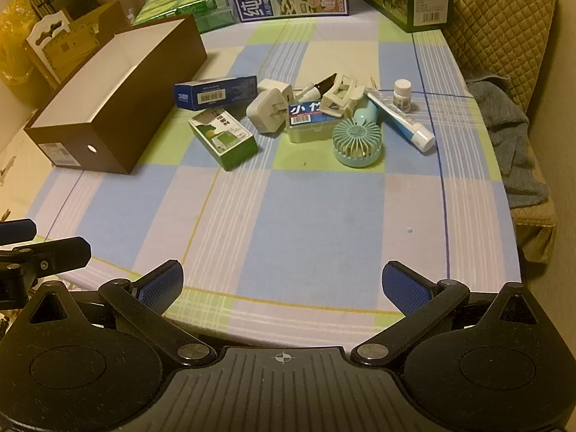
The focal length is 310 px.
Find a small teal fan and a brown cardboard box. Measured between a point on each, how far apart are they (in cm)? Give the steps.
Small teal fan: pixel (357, 142), depth ≈ 36.3 cm
Brown cardboard box: pixel (98, 124), depth ≈ 37.0 cm
Difference in the image plane ≈ 35.4 cm
Depth difference = 37.0 − 36.3 = 0.7 cm
Total distance = √(difference in the image plane² + depth difference²) = √(35.4² + 0.7²) = 35.4 cm
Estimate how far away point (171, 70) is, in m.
0.515
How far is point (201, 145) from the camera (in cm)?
45.9
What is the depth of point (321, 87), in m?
0.468
